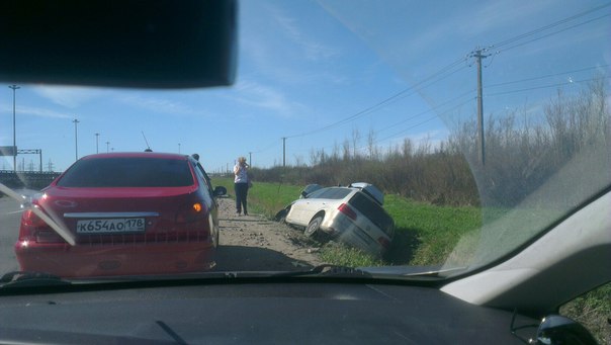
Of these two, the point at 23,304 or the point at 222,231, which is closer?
the point at 23,304

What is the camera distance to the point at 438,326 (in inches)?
111

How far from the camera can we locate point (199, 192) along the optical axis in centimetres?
532

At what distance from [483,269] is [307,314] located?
45.7 inches

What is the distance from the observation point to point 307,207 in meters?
11.8

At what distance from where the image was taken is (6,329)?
2.56 meters

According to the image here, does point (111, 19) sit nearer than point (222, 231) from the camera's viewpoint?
Yes

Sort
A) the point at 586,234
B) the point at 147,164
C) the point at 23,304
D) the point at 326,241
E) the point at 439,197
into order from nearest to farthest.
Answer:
1. the point at 586,234
2. the point at 23,304
3. the point at 147,164
4. the point at 326,241
5. the point at 439,197

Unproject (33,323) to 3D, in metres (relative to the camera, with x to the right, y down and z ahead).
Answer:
(-1.32, 0.73, 2.67)

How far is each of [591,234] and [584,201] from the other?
0.21m

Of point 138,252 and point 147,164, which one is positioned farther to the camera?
point 147,164

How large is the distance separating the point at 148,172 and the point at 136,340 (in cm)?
321

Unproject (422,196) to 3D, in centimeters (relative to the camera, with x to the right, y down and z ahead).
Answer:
(339, 71, 1602)

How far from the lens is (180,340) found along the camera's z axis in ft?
8.23

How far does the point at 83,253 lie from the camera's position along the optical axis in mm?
4617

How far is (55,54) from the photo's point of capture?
6.15 meters

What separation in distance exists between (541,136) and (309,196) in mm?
7809

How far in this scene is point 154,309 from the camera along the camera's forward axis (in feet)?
9.71

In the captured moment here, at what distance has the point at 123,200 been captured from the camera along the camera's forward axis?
481cm

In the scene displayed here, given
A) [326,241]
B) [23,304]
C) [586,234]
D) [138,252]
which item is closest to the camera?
[586,234]

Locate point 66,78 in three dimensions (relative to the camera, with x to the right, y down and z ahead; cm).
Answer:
(-281, -110, 647)

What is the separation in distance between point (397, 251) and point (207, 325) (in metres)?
7.66

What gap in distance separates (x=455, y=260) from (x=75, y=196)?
3408mm
